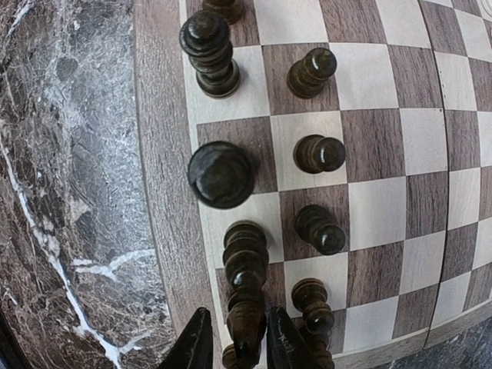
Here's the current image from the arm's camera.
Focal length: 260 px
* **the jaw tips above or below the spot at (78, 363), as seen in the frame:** above
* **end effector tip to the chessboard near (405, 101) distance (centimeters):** 12
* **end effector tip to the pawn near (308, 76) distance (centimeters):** 9
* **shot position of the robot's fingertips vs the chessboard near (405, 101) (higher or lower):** lower
